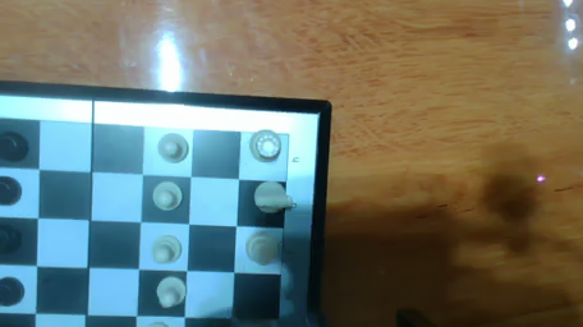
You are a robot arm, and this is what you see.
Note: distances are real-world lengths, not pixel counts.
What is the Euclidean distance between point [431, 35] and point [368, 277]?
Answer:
5.0 in
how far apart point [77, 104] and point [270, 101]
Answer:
3.6 in
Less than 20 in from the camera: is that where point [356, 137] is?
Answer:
yes
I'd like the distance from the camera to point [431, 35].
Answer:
11.8 in
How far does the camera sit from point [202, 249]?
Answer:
10.8 in
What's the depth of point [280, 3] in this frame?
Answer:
11.5 in
